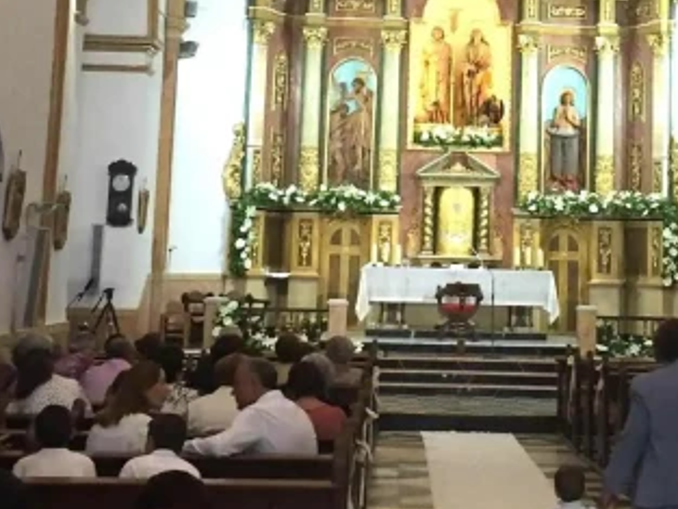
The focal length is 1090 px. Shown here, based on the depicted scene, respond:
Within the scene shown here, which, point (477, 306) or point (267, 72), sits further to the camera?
point (267, 72)

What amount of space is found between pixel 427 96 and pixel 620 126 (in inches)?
139

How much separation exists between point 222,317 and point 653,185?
7.72 m

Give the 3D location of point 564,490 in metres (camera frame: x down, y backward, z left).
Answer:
(1.00, -4.56, -0.95)

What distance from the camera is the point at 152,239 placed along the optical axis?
715 inches

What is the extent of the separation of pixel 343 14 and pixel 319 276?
4.84m

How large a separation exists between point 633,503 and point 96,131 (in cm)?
1349

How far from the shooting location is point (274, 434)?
17.3ft

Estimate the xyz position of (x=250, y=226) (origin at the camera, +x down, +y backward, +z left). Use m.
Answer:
(-0.48, -18.75, 1.46)

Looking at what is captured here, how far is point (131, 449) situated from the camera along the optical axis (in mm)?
5267

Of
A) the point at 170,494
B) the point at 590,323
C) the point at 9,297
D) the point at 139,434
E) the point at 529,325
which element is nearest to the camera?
the point at 170,494

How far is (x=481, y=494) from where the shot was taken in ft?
28.3

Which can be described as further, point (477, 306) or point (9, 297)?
point (477, 306)

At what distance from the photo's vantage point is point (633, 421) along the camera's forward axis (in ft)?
15.1

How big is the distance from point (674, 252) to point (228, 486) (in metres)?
15.3

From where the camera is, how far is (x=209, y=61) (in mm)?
19433

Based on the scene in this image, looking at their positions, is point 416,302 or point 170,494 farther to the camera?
point 416,302

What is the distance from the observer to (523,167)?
19.0m

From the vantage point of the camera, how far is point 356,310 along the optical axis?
17849mm

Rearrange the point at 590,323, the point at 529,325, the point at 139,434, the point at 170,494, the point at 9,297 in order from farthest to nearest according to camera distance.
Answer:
the point at 529,325 → the point at 590,323 → the point at 9,297 → the point at 139,434 → the point at 170,494

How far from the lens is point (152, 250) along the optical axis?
18158 mm

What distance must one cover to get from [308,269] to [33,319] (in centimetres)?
854

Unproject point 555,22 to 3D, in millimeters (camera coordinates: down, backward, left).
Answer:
(-4238, -19481, -3938)
